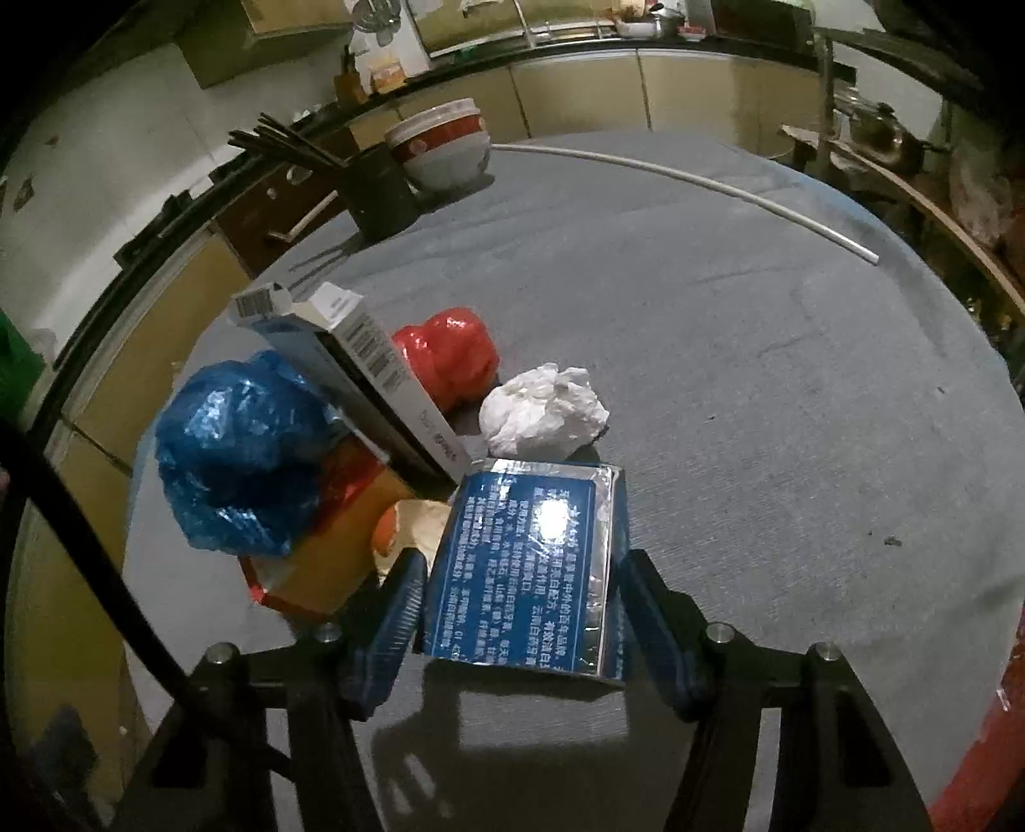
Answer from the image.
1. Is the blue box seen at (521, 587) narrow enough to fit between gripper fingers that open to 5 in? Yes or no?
yes
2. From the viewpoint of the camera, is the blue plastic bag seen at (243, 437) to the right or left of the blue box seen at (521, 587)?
left
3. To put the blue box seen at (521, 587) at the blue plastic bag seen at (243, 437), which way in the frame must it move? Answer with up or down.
up
